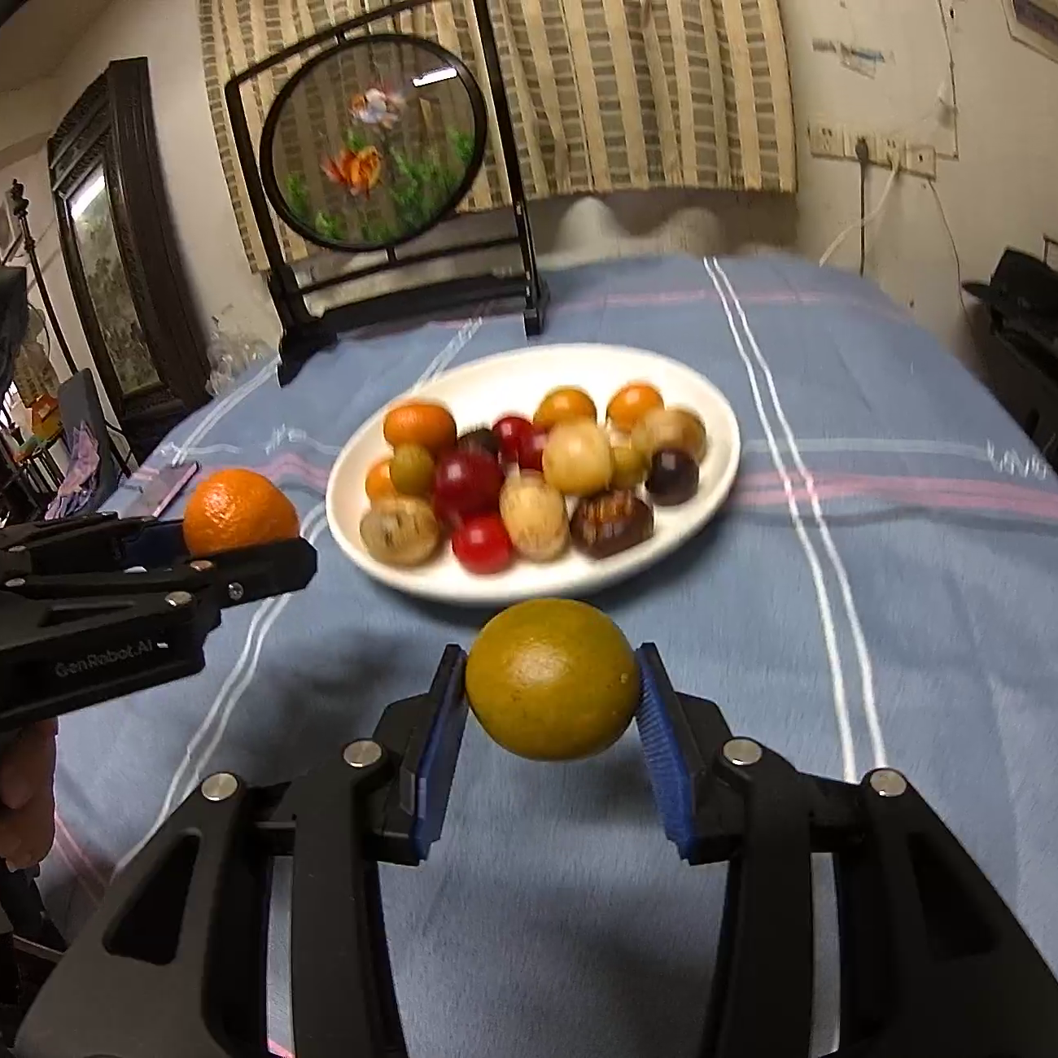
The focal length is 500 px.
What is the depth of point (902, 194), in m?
0.757
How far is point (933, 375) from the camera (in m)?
0.329
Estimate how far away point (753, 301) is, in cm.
47.0
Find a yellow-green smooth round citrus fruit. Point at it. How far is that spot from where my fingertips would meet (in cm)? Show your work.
Where the fingertips would meet: at (558, 669), depth: about 12.9 cm
Yellow-green smooth round citrus fruit: at (553, 680), depth: about 9.8 cm
Ahead = object depth - fingertip depth = 9.8 - 12.9 = -3.1 cm
Right of the fingertips: about -0.1 cm
Down from the fingertips: about -0.6 cm
Distance = sqrt(ahead^2 + right^2 + down^2) = sqrt((-3.1)^2 + (-0.1)^2 + (-0.6)^2) = 3.2 cm
